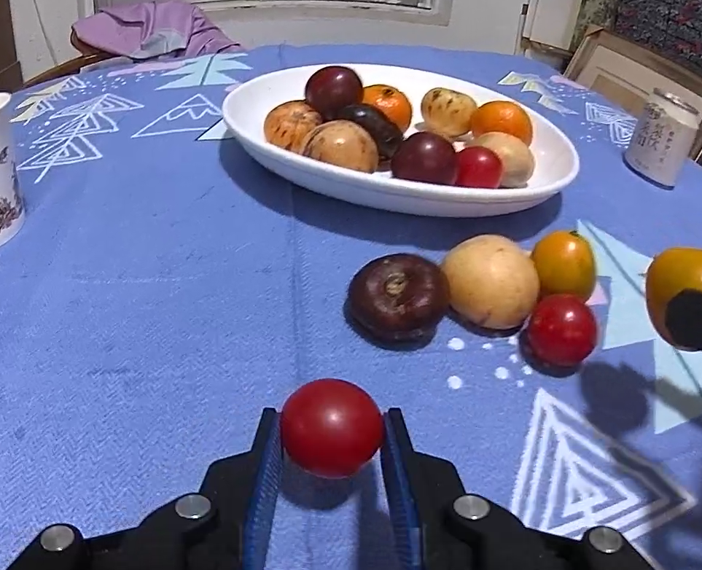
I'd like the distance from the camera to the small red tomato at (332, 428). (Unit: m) About 0.106m.
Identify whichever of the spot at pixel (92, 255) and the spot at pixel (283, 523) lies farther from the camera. The spot at pixel (92, 255).
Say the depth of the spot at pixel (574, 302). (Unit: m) About 0.175m.
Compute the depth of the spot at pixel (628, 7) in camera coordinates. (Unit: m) About 1.179m.
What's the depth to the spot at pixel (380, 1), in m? About 1.305m.
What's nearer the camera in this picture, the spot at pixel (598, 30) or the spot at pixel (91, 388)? The spot at pixel (91, 388).
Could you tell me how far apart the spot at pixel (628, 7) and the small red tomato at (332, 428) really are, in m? About 1.833m.
